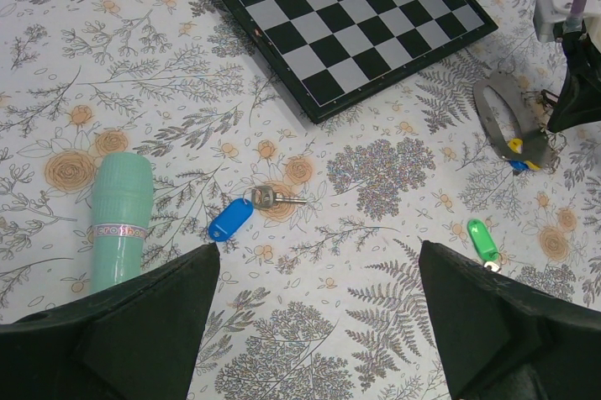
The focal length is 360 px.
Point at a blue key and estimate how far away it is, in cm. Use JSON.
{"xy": [228, 222], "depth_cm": 32.8}
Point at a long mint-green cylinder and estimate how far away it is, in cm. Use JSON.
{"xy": [121, 203], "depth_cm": 27.8}
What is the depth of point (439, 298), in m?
0.124
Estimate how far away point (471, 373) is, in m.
0.098
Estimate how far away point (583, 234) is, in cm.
43.6
